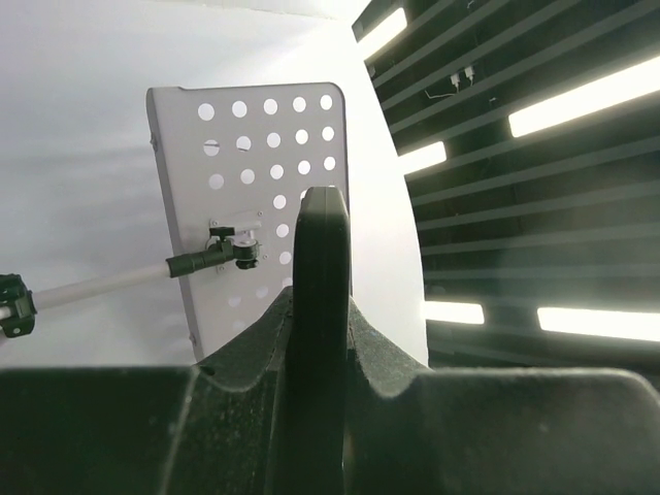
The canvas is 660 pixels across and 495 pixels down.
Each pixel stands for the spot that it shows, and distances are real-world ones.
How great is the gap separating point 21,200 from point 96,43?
264 millimetres

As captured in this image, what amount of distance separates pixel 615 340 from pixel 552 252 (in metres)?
0.47

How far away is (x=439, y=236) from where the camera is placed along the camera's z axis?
2.56 metres

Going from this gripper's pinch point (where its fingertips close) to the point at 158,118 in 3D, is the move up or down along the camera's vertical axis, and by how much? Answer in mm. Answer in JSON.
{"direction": "up", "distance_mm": 171}

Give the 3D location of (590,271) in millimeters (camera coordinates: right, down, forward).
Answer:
(1227, 96, 1830)

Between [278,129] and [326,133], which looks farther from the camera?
[326,133]

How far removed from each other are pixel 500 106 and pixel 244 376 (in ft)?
7.54

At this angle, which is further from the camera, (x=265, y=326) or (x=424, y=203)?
(x=424, y=203)

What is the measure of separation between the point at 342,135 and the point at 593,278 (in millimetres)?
1750

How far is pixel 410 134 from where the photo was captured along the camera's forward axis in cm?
256.6

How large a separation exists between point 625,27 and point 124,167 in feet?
6.30

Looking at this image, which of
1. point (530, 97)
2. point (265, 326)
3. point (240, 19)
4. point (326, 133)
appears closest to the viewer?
point (265, 326)

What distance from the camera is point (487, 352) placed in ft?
7.90

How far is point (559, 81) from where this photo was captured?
180.0cm

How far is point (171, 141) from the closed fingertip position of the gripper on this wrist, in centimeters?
40.0

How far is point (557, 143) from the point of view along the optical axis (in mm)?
1834

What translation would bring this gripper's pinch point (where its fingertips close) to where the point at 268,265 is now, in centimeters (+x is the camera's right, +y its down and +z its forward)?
(-7.7, 0.3, 44.5)

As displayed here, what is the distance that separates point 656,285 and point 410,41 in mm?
1831

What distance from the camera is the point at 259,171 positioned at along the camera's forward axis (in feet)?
1.79

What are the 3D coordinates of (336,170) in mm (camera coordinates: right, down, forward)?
(21, -120, 608)

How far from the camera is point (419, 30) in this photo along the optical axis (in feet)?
7.80

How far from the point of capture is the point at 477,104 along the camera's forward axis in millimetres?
2137

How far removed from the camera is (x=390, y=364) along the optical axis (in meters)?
0.08

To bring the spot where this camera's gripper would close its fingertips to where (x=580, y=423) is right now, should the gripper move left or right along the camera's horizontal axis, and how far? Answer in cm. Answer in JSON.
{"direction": "right", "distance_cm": 2.2}

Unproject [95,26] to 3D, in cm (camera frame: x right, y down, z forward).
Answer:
(-34.9, -34.5, 61.2)

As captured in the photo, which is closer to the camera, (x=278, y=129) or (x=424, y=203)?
(x=278, y=129)

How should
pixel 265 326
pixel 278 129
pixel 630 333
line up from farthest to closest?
pixel 630 333 > pixel 278 129 > pixel 265 326
